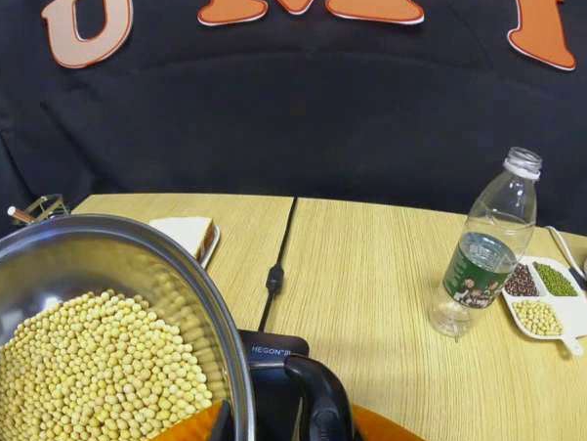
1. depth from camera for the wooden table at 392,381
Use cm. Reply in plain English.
Close to 25.0 cm.
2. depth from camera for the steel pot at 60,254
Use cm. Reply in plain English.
Close to 18.8 cm.
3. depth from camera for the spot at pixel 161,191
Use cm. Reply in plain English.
Close to 64.4 cm.
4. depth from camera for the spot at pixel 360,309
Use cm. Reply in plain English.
Close to 33.4 cm.
